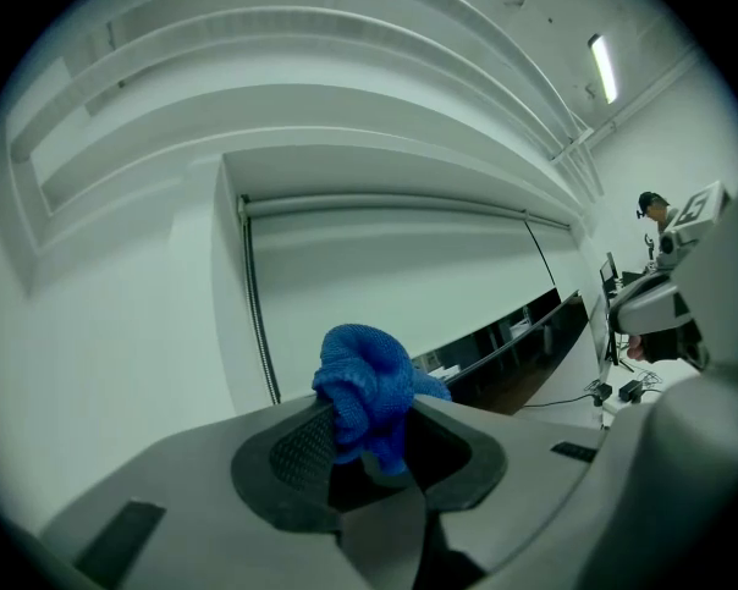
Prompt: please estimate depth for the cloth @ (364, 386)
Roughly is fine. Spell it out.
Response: eight centimetres

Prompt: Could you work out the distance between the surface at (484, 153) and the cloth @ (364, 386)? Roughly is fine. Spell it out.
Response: one hundred twenty-four centimetres

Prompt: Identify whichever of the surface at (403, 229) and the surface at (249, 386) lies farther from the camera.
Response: the surface at (403, 229)

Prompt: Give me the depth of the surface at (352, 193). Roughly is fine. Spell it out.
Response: sixty-three centimetres

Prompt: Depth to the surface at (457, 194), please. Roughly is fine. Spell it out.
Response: eighty-two centimetres

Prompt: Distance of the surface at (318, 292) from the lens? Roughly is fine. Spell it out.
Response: fifty-two centimetres

